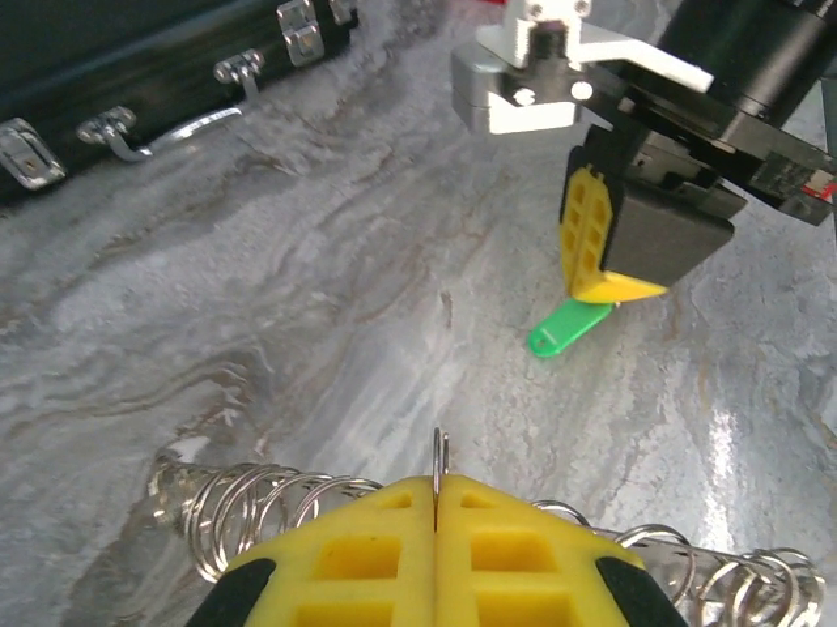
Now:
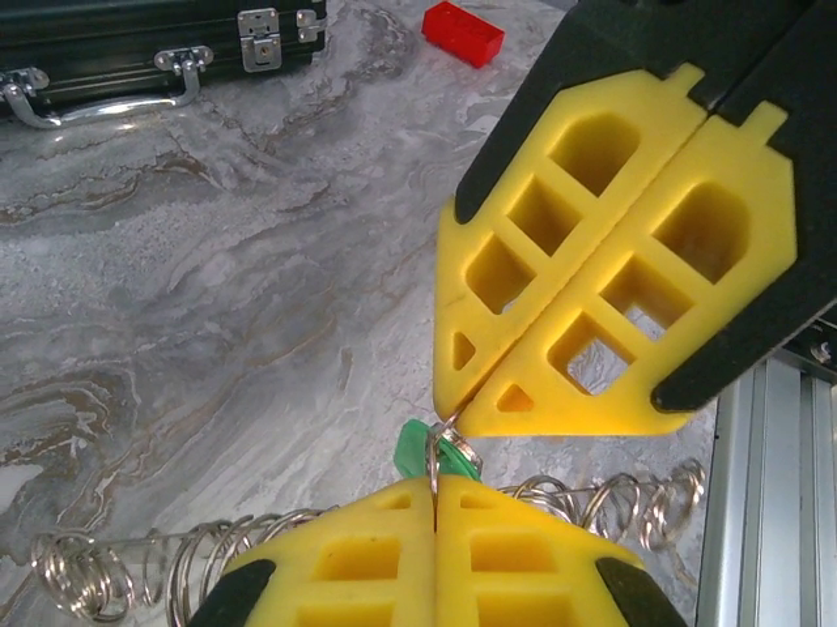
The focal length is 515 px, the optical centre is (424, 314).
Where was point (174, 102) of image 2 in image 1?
[239, 110]
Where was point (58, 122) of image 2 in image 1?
[148, 152]
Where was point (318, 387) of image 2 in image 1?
[426, 329]
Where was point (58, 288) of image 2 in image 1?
[182, 290]
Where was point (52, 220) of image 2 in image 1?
[164, 235]
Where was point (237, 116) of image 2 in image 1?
[295, 109]
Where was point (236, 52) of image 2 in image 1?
[282, 49]
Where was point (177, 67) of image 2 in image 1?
[235, 76]
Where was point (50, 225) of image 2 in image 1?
[163, 239]
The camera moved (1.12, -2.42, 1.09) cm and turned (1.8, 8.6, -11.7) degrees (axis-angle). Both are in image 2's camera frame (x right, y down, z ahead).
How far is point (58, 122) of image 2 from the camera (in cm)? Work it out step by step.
Match in image 1: (148, 152)
Lens distortion: small
With the camera's turn undone = (148, 152) rotated by (-1.8, -8.6, 11.7) degrees = (86, 90)
Disparity in y = 90 − 122 = -32 px
Pixels from centre = 90 − 314 = -224 px
Depth = (focal length × move down − pixels from centre × move ahead) / disparity = (515 × (-2.42) − (-224) × 1.09) / (-32) = (-1246.3 − (-244.16)) / (-32) = -1002.14 / (-32) = 31.3 cm
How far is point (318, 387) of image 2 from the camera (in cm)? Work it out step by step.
Match in image 1: (426, 329)
Lens distortion: small
With the camera's turn undone = (426, 329) rotated by (-1.8, -8.6, 11.7) degrees = (344, 338)
Disparity in y = 338 − 387 = -49 px
Pixels from centre = 338 − 314 = 24 px
Depth = (focal length × move down − pixels from centre × move ahead) / disparity = (515 × (-2.42) − 24 × 1.09) / (-49) = (-1246.3 − 26.16) / (-49) = -1272.46 / (-49) = 26.0 cm
